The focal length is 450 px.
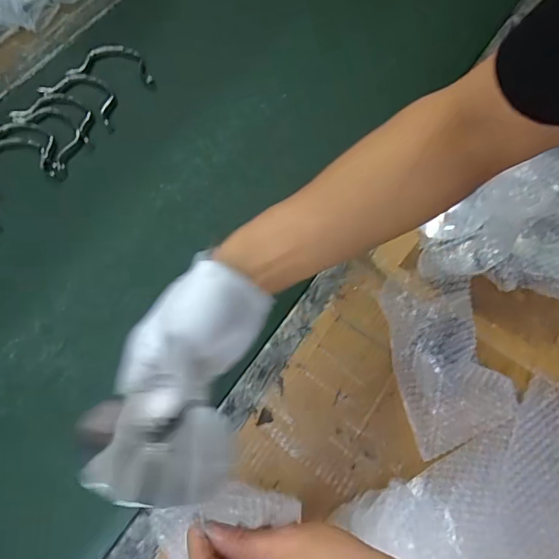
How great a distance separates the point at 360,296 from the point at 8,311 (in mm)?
399

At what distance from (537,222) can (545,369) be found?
0.157 m

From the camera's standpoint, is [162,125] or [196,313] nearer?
[196,313]

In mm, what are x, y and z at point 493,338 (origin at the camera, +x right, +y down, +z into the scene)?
(232, 64, 485)

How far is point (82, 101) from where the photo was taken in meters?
0.613

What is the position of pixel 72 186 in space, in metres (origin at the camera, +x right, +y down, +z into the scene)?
(-0.260, -0.116, 0.561)

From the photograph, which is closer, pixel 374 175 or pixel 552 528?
pixel 374 175

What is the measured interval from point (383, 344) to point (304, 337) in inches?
3.37

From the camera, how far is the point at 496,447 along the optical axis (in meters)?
0.423

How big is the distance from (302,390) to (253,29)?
831 mm

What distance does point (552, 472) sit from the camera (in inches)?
16.40

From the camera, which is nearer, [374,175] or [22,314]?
[374,175]

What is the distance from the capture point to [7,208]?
551 millimetres

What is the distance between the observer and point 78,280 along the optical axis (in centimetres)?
52.1

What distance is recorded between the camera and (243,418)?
17.94 inches

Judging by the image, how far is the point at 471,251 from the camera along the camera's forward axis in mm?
477

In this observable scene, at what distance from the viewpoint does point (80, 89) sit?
24.19 inches

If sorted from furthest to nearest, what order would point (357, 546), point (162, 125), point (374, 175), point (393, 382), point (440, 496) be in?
point (162, 125) > point (393, 382) > point (440, 496) > point (374, 175) > point (357, 546)

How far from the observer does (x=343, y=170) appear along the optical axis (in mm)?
323

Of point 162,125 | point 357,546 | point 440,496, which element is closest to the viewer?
point 357,546

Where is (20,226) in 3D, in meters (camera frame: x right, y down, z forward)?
(-0.313, -0.064, 0.541)

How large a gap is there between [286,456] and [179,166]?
14.49 inches

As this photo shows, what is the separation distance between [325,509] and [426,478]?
103mm
